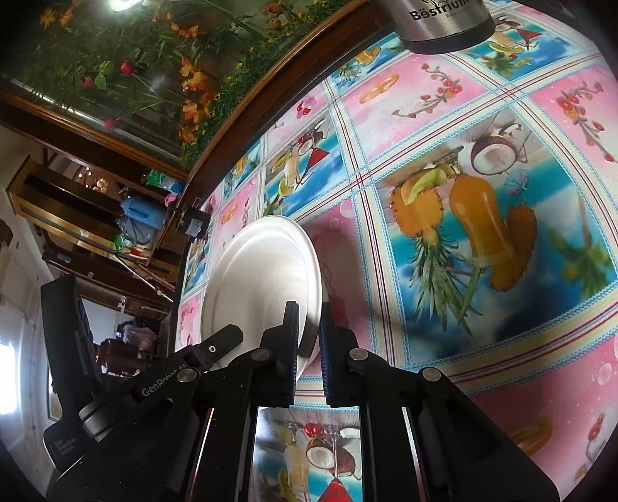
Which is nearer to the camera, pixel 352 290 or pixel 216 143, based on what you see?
pixel 352 290

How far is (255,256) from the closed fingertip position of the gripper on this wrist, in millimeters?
78

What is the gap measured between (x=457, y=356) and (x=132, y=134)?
1.552m

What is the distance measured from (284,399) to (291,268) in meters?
0.110

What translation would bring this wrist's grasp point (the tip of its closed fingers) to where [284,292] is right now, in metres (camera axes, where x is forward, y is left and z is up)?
(0.049, 0.017, 0.006)

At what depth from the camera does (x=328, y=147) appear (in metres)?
0.229

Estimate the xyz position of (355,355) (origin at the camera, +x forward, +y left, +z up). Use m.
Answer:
(0.078, -0.017, -0.037)

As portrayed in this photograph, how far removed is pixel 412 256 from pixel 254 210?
226 millimetres

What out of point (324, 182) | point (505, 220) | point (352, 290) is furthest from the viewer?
point (324, 182)

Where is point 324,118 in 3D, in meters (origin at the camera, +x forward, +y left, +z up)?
(0.255, -0.022, 0.162)

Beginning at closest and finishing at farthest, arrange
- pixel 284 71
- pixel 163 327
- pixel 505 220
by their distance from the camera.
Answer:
pixel 505 220 < pixel 284 71 < pixel 163 327

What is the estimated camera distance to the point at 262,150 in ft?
1.183

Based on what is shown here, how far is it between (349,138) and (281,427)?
10.17 inches

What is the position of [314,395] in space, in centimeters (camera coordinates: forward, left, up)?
(14.0, -0.6, -9.7)

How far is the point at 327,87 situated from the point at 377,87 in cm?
10.9

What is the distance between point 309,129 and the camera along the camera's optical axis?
27.1 centimetres

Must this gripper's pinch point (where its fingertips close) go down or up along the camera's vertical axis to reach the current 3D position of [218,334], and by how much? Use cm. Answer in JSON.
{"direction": "down", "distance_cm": 2.6}

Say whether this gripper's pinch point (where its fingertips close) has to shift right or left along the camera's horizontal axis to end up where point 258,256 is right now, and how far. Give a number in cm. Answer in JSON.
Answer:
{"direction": "left", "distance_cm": 3.9}

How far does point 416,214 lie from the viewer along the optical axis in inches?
5.26

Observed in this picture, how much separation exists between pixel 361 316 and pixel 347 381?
0.232ft

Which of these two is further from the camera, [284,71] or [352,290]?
[284,71]

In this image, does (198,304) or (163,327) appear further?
(163,327)

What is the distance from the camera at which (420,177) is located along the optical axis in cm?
13.9

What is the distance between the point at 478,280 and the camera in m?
0.094

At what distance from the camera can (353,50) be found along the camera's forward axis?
0.271 m

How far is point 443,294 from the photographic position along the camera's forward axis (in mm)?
106

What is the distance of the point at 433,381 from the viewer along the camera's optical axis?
6.1 centimetres
